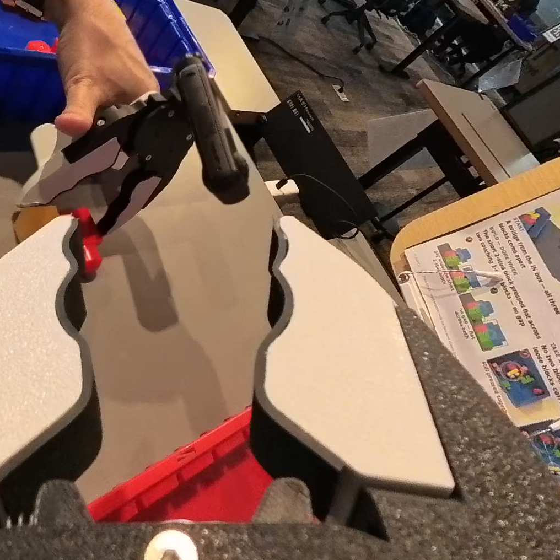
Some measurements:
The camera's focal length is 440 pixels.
nearer of the point at (x=140, y=287) and the point at (x=335, y=497): The point at (x=335, y=497).
lens-to-point at (x=520, y=320) distance: 510 mm.
camera-to-point at (x=476, y=168) distance: 1689 mm.
camera-to-point at (x=322, y=346) distance: 87 mm.
depth to the point at (x=191, y=97): 326 mm.
Euclidean distance the point at (x=191, y=97) to the point at (x=140, y=287): 200 mm.
range to the point at (x=35, y=229): 352 mm.
